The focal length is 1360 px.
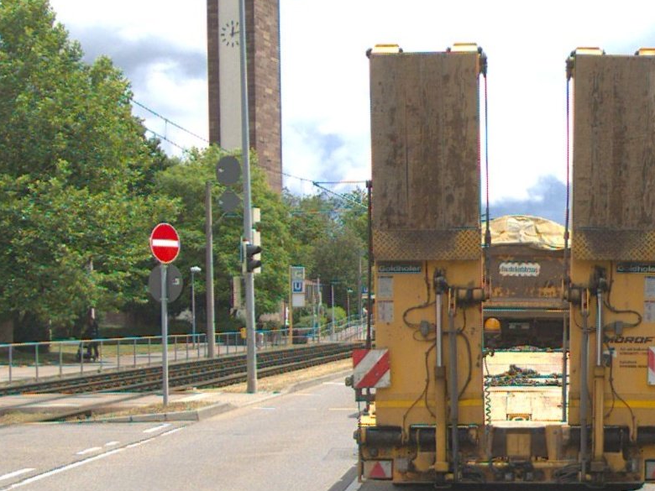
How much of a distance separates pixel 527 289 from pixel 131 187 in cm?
3718

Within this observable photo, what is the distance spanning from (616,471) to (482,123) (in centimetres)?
265

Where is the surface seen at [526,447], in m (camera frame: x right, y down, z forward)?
(1.50, 1.47, 10.20)

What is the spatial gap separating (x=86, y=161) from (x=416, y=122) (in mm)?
42877

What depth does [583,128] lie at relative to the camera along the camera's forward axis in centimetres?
1002

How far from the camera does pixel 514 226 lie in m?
21.4

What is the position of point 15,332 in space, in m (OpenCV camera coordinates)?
(-11.38, 3.11, 52.06)

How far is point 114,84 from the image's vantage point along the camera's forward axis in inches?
2066

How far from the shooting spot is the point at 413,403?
10.1 m

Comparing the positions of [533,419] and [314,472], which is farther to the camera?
[314,472]

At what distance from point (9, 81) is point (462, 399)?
134 ft

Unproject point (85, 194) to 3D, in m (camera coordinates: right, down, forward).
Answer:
(-9.01, -1.81, 53.13)

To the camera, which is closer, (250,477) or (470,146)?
(470,146)

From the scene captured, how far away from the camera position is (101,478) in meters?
13.4

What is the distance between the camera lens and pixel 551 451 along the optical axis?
10.3 m

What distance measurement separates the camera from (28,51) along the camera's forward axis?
4921cm

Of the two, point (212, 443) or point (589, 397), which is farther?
point (212, 443)

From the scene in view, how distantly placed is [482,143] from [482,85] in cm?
41

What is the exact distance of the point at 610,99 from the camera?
994cm

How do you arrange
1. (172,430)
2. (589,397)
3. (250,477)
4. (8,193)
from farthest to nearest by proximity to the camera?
1. (8,193)
2. (172,430)
3. (250,477)
4. (589,397)

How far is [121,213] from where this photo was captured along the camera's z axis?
48.9 m

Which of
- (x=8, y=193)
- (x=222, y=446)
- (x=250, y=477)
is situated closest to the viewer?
(x=250, y=477)

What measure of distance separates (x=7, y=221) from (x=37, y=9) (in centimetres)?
735
